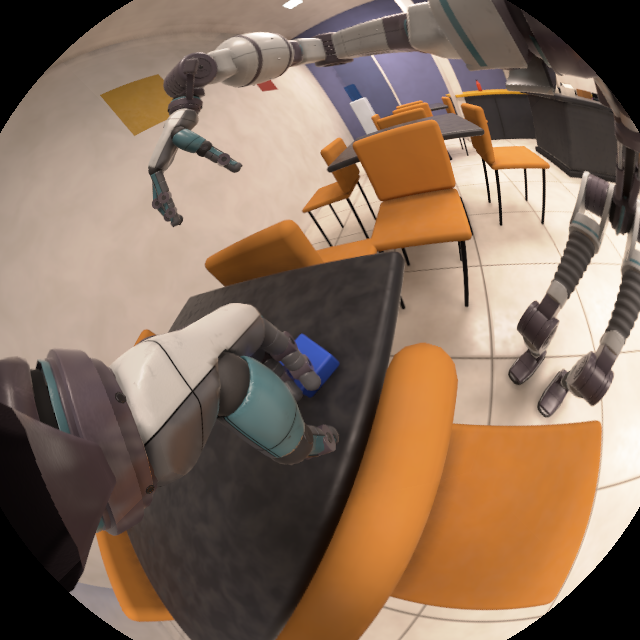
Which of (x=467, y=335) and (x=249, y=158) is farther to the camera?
(x=249, y=158)

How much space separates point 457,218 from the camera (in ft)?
2.346

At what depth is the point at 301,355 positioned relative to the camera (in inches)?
8.27

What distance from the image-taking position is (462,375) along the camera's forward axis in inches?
32.49

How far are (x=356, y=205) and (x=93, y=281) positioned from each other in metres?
2.575

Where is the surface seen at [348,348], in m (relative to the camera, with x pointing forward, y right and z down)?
(0.292, 0.038, 0.038)

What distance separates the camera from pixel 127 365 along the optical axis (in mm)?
55

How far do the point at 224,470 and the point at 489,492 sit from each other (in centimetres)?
48.2

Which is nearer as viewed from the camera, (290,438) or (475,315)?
(290,438)

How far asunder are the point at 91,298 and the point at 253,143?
2.127 metres

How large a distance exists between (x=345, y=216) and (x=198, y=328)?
98.18 inches

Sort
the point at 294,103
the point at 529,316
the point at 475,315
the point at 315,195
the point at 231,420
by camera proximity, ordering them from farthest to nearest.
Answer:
the point at 294,103, the point at 315,195, the point at 475,315, the point at 529,316, the point at 231,420

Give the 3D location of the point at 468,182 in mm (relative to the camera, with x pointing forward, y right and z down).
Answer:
(1579, 1478, -1369)

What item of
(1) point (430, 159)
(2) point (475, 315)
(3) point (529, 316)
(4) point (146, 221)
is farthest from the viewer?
(4) point (146, 221)

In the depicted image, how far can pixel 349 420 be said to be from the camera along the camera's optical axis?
0.231 m

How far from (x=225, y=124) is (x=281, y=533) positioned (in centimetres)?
272.7

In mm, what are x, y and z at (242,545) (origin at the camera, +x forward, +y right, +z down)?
(173, -102, 297)

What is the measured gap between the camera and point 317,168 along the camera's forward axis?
275.7cm

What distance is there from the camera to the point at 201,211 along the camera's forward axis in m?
1.459

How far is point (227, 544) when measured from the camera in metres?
0.178

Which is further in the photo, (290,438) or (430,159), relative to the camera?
(430,159)

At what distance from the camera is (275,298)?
1.510 feet

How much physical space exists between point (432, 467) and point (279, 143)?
308.1 centimetres
